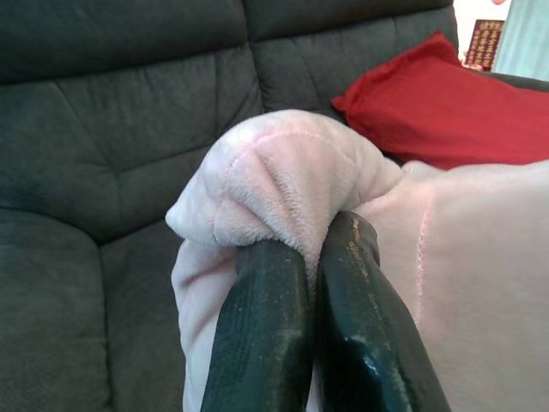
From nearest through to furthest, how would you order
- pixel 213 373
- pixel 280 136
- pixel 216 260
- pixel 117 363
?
pixel 213 373 → pixel 280 136 → pixel 216 260 → pixel 117 363

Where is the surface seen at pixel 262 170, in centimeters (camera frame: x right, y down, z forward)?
(-0.3, -0.7, 7.6)

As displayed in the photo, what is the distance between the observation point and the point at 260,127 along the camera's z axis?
82 millimetres

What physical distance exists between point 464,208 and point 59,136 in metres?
0.70

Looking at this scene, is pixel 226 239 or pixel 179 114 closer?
pixel 226 239

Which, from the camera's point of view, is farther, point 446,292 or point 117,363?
point 117,363

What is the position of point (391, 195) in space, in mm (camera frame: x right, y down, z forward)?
(40, -3, 119)

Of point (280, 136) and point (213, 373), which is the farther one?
point (280, 136)

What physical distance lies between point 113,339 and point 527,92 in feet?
3.26

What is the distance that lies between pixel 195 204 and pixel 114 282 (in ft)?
1.91

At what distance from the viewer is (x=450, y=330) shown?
90 mm

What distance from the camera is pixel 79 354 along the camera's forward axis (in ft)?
1.35

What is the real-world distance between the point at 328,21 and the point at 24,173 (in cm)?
74.4

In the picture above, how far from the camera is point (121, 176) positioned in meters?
0.69

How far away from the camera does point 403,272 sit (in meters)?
0.10

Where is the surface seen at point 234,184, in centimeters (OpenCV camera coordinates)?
(-0.9, -0.4, 7.6)

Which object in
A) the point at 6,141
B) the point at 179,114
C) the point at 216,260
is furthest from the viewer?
the point at 179,114

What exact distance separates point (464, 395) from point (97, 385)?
43.1 cm

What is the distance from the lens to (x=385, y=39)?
3.065 ft

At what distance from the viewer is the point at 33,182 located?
0.62m

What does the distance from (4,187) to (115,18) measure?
1.187 feet

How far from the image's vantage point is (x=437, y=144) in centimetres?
75.8

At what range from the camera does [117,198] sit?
686 millimetres
